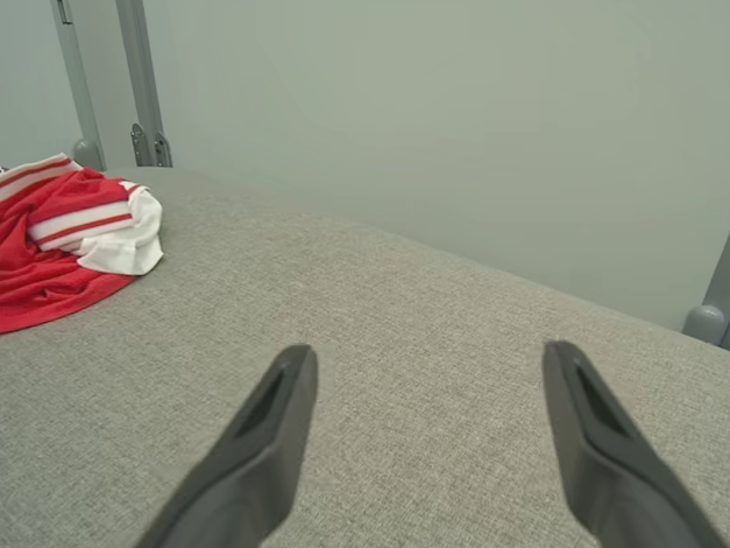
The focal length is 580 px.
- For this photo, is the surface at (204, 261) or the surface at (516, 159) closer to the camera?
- It looks like the surface at (204, 261) is nearer.
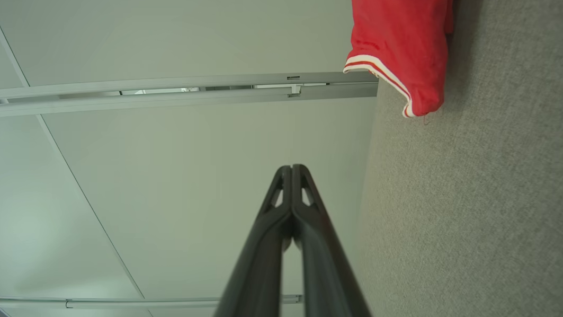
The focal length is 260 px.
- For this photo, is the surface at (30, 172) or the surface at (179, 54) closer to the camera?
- It looks like the surface at (179, 54) is nearer.
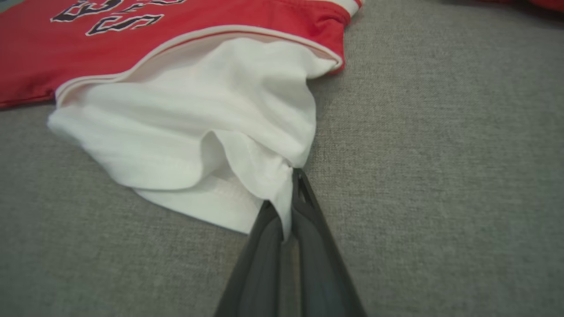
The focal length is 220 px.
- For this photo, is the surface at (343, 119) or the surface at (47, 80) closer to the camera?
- It looks like the surface at (343, 119) is nearer.
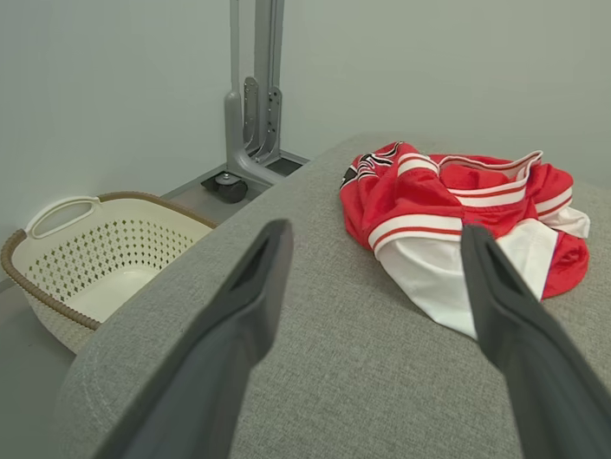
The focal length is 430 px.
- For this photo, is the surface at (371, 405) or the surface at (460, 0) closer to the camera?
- It looks like the surface at (371, 405) is nearer.
